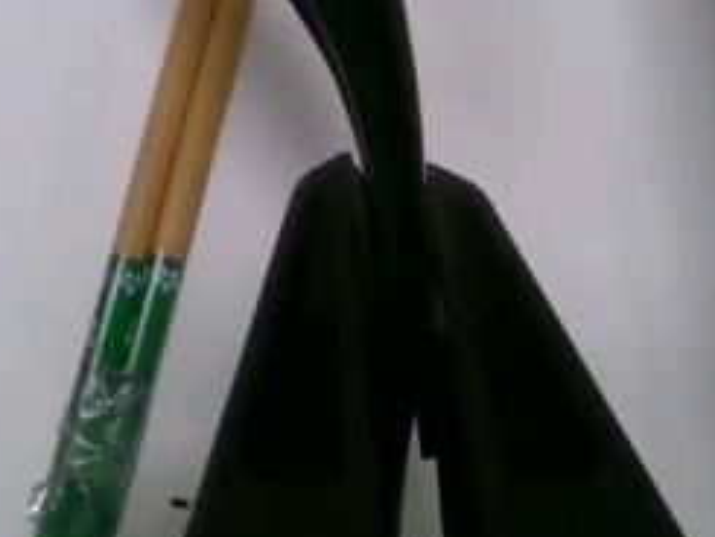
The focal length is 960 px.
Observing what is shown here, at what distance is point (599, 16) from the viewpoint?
0.208 m

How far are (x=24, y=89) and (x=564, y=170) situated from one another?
4.51 inches

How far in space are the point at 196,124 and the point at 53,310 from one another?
4.8 centimetres

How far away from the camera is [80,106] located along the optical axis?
192 mm

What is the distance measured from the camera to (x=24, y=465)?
188 millimetres

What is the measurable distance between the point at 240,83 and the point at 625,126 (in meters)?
0.084

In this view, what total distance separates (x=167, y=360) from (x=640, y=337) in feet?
0.329

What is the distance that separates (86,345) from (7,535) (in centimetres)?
4.0

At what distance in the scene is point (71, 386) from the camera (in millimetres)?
190

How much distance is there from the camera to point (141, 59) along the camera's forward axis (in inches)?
7.62

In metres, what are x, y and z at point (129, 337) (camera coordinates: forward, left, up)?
(0.191, 0.046, -0.014)

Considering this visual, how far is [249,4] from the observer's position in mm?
198

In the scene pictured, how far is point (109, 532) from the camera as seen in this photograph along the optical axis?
189mm

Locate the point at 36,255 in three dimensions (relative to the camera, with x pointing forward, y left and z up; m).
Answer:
(0.190, 0.065, 0.003)

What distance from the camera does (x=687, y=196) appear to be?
211 mm

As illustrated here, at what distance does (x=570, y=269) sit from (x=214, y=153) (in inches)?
3.11

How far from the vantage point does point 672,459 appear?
0.685 ft

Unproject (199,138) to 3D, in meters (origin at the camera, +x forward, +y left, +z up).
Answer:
(0.194, 0.033, 0.027)
